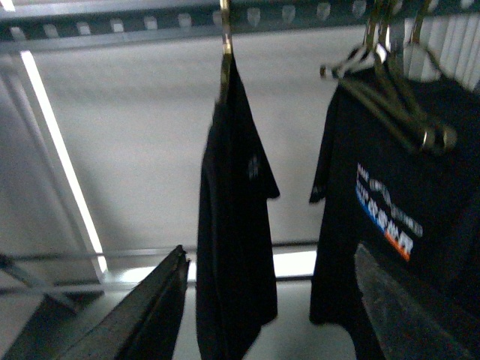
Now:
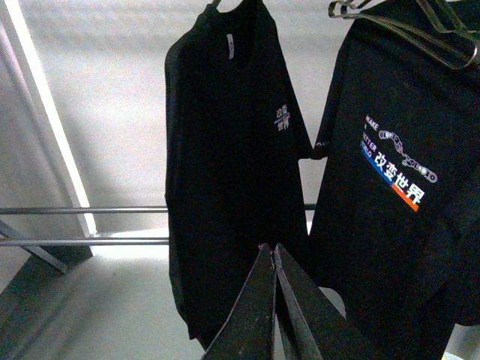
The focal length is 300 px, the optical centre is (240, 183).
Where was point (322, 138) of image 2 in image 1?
[319, 182]
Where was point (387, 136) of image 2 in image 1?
[376, 185]
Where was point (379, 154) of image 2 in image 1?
[371, 202]
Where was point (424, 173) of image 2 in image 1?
[411, 224]
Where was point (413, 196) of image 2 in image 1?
[404, 244]
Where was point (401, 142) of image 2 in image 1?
[389, 193]
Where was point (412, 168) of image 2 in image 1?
[400, 218]
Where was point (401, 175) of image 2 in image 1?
[392, 224]
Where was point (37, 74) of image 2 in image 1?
[52, 126]
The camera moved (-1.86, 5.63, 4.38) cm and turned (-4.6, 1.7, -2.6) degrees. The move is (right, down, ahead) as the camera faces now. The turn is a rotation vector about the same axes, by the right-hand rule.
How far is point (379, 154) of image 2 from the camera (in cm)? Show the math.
Match in image 1: (371, 202)
Lens distortion: small
Without the rotation = (371, 202) rotated by (4.6, -1.7, 2.6) degrees = (360, 183)
Shift in y = 183 - 154 = 29 px
Pixels from centre = 183 - 183 = 0 px
Depth = (focal length × move down - pixels from centre × move ahead) / shift = (300 × 5.63 - 0 × 4.38) / 29 = (1689 - 0) / 29 = 1689 / 29 = 58.2 cm
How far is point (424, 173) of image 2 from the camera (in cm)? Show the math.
Match in image 1: (411, 224)
Lens distortion: small
Without the rotation = (411, 224) rotated by (4.6, -1.7, 2.6) degrees = (397, 207)
Shift in y = 207 - 173 = 34 px
Pixels from centre = 207 - 183 = 24 px
Depth = (focal length × move down - pixels from centre × move ahead) / shift = (300 × 5.63 - 24 × 4.38) / 34 = (1689 - 105.12) / 34 = 1583.88 / 34 = 46.6 cm
